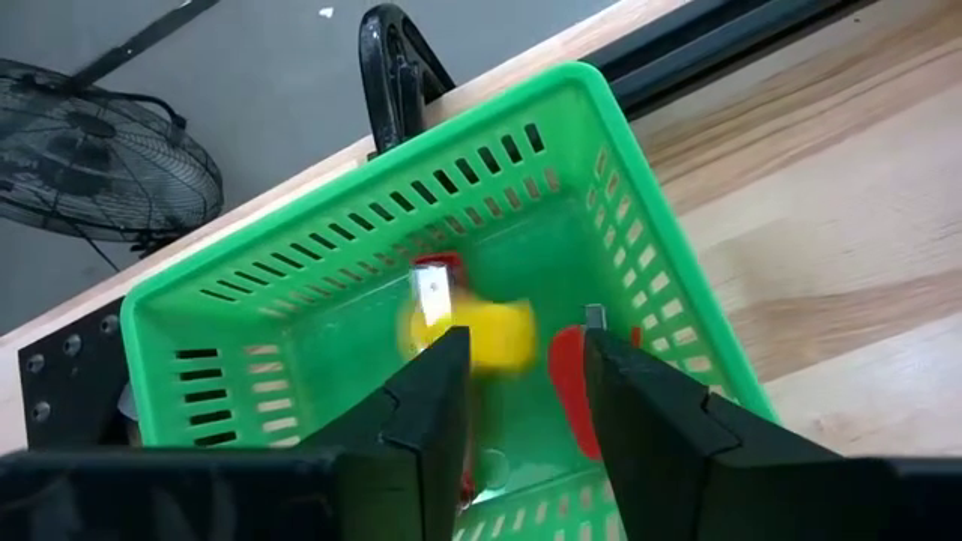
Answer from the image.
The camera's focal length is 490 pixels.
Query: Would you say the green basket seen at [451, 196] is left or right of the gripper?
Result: left
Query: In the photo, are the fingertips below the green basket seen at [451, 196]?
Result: yes
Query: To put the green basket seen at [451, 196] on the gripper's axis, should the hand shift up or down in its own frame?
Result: up
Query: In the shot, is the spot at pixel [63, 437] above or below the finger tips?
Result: below
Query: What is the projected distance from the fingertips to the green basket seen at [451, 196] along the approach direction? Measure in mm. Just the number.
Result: 44
